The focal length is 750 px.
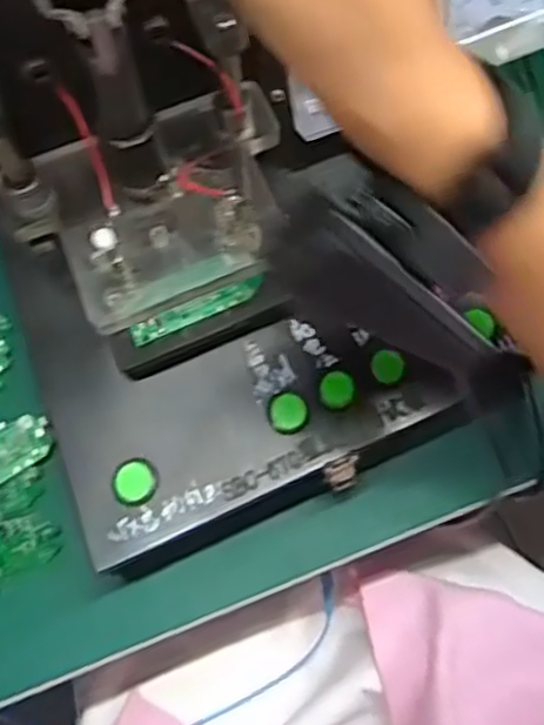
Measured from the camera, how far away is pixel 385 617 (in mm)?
475

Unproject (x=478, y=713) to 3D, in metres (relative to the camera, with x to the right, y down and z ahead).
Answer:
(0.112, 0.178, 0.448)

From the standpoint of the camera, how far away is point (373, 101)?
186 mm

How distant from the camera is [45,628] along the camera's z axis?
0.369m

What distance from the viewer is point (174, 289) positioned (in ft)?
0.917

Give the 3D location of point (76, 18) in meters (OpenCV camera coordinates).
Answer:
(-0.052, -0.092, 0.183)

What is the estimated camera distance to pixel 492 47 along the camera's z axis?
341mm

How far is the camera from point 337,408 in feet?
1.101

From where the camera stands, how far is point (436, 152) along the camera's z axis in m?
0.196

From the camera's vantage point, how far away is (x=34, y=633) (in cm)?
36.8

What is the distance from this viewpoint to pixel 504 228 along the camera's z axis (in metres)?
0.214

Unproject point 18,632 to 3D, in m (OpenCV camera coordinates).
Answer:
(-0.112, 0.113, 0.367)
